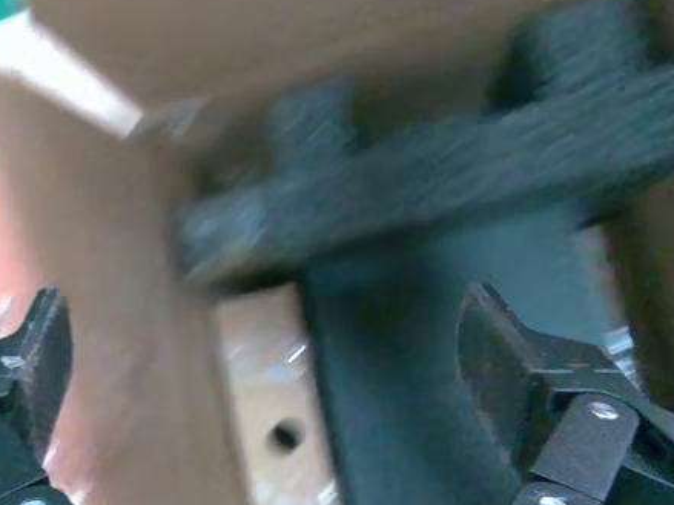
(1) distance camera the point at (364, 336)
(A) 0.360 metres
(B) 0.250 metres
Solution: A
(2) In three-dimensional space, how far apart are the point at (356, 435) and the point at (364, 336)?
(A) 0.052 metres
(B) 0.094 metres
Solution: A
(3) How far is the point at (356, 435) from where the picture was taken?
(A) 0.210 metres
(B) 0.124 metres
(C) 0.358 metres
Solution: C
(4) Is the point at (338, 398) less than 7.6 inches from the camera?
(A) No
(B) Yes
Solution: A
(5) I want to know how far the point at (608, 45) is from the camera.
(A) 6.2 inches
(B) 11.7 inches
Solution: B
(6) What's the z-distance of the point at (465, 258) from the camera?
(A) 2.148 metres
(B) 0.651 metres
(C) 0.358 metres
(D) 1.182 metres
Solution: C
